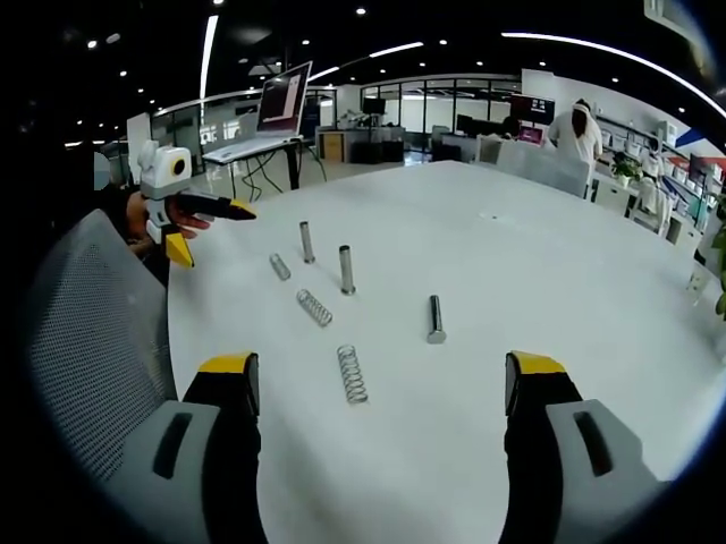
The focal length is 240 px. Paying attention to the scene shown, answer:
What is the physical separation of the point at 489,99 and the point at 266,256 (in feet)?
17.947

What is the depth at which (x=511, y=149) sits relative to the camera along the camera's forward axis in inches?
43.38

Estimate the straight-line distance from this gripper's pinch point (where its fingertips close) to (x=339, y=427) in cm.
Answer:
7.1

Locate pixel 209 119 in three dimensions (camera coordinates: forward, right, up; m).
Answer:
(4.064, -3.927, 3.481)

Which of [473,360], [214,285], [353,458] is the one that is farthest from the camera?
[214,285]

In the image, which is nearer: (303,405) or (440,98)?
(303,405)

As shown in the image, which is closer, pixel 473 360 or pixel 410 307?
pixel 473 360

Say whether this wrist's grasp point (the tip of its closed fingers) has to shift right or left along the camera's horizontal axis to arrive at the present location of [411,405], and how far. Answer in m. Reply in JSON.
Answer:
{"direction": "right", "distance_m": 0.027}

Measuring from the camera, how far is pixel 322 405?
0.541 feet

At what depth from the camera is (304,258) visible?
0.367 m

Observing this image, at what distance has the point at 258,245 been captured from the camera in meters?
0.419

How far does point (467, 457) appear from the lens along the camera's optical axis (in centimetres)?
11.9

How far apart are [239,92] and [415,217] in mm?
6424

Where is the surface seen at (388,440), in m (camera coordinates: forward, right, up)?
(0.139, 0.012, -0.128)

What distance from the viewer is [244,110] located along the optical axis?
4410 millimetres

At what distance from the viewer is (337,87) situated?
16.392 ft

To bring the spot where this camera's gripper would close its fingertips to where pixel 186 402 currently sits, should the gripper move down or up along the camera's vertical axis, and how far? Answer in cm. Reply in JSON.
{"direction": "up", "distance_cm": 1.9}

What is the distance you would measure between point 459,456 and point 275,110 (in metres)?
0.987

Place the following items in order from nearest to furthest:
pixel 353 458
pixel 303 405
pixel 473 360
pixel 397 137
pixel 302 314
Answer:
pixel 353 458 < pixel 303 405 < pixel 473 360 < pixel 302 314 < pixel 397 137

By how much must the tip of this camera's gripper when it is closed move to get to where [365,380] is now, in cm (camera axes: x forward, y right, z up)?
(6.3, -0.9, -3.8)

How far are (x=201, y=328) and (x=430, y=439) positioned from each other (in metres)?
0.268

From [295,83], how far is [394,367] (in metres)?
0.844

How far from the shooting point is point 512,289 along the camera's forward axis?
29.9 cm

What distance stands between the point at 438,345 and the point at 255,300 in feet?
0.736

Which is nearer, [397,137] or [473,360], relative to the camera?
[473,360]

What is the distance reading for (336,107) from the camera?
5206 millimetres

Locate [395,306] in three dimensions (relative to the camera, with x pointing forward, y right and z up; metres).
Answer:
(0.275, 0.028, -0.050)
